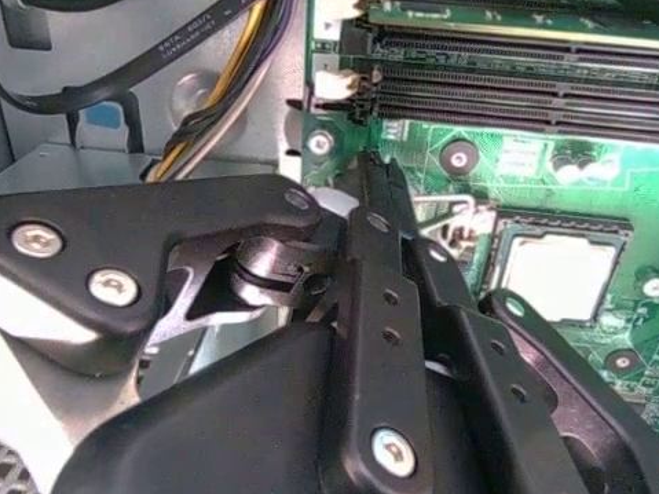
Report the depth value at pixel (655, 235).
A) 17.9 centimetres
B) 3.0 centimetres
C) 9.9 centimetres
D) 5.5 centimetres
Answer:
A) 17.9 centimetres
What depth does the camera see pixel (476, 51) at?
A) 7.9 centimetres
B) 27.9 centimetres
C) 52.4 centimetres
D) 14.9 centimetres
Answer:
D) 14.9 centimetres
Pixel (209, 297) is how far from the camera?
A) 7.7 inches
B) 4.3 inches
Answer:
B) 4.3 inches
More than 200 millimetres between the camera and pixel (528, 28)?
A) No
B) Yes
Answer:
A) No
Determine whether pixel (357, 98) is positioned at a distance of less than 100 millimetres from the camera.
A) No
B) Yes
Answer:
A) No
